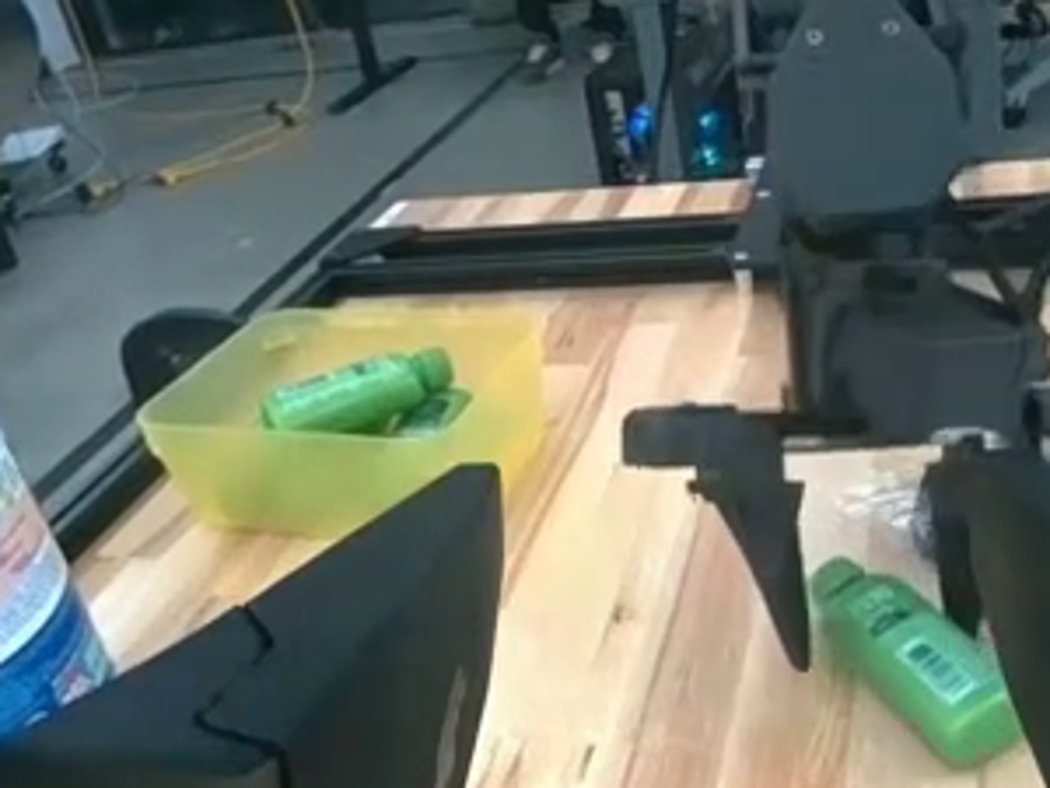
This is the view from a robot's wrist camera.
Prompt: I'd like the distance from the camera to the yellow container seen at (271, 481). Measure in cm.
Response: The depth is 56.4cm.

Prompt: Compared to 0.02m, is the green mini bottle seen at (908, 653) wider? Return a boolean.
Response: true

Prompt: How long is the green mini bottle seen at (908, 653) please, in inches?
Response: I'd say 4.0in.

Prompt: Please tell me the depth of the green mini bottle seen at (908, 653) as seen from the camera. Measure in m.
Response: Roughly 0.409m from the viewpoint.

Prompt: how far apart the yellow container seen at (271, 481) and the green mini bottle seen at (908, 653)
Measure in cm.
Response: Around 32.3cm, point to point.

